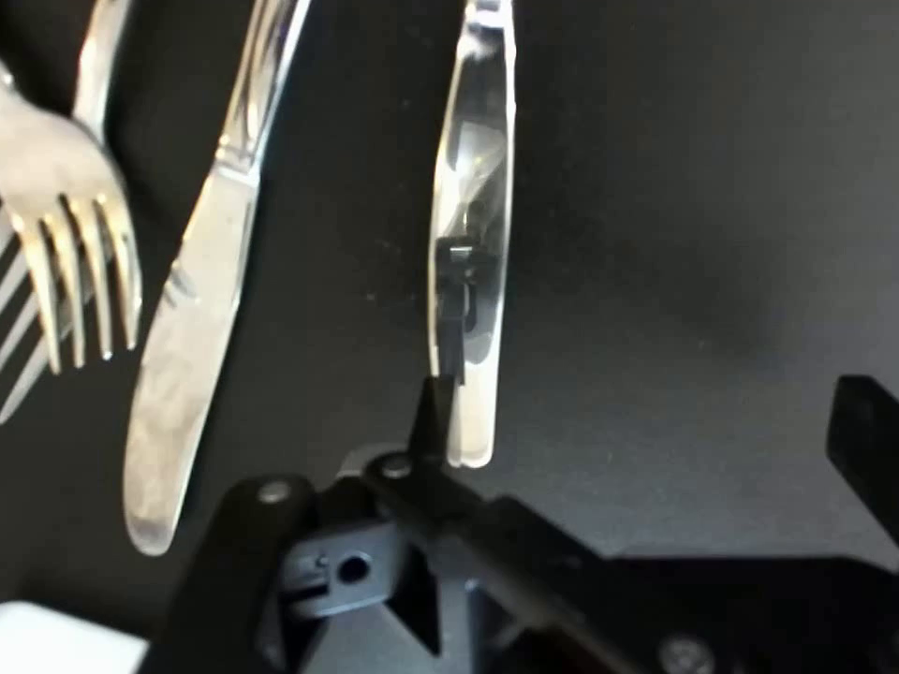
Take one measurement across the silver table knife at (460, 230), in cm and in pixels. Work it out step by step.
Physical size ≈ 1.9 cm
Edge pixels: (431, 229), (508, 234)
Apparent size = √((508 − 431)² + (234 − 229)²) = 77 px
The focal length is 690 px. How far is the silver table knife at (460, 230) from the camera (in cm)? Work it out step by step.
Depth = focal length × physical size ÷ apparent size = 690 × 1.9 ÷ 77 = 17.0 cm
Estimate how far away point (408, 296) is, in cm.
17.5
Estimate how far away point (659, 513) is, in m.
0.20
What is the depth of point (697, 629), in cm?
7.2
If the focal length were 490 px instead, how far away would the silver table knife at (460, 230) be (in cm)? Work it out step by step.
Depth = focal length × physical size ÷ apparent size = 490 × 1.9 ÷ 77 = 12.1 cm
